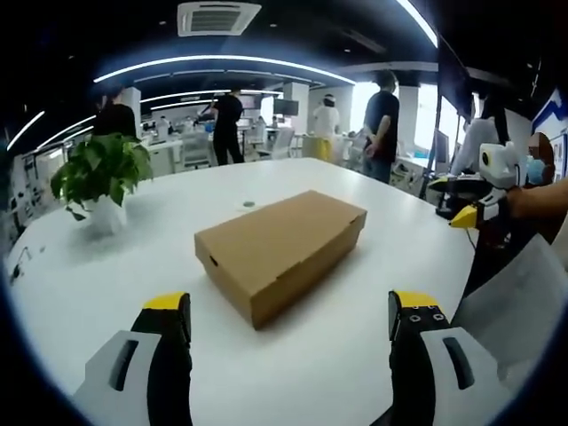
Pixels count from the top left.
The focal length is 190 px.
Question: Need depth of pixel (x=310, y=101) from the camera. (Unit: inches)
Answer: 244

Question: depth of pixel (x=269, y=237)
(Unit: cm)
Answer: 28

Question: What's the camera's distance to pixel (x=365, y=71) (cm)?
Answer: 365

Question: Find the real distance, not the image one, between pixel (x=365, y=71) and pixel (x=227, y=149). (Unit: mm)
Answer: 4186

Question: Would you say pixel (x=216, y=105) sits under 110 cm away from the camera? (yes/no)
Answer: No

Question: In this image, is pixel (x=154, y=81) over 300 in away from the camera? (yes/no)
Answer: No

